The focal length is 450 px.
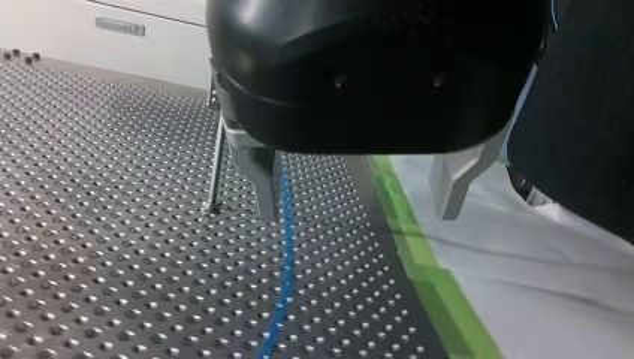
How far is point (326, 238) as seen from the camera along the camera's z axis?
458 mm

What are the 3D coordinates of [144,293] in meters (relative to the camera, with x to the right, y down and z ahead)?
(-0.129, 0.073, 0.332)

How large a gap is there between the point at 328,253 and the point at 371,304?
7.3 centimetres

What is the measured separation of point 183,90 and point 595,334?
0.67 metres

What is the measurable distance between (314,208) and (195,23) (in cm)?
85.5

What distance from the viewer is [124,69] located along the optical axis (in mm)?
1182

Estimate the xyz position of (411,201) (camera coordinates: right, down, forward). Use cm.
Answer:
(11.9, 1.0, 59.9)

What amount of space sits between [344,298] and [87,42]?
3.531ft

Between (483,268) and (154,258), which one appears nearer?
(154,258)

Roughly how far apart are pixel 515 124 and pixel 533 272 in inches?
17.72

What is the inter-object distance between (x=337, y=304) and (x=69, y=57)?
110.1cm

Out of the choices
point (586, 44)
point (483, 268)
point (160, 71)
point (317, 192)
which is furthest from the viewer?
point (160, 71)

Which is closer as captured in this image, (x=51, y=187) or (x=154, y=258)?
(x=154, y=258)

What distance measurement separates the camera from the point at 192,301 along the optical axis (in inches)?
13.36

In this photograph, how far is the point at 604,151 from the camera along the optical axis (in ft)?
2.28

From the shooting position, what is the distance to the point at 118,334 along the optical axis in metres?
0.29

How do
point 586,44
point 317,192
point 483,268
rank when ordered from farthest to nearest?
point 586,44 → point 317,192 → point 483,268

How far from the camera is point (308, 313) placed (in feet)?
1.16

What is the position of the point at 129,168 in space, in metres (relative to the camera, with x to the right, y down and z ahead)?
(-0.206, -0.027, 0.488)

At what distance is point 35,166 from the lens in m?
0.45

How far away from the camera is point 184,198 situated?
0.46 m

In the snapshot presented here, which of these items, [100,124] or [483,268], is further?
[100,124]

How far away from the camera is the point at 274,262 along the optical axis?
1.336 feet
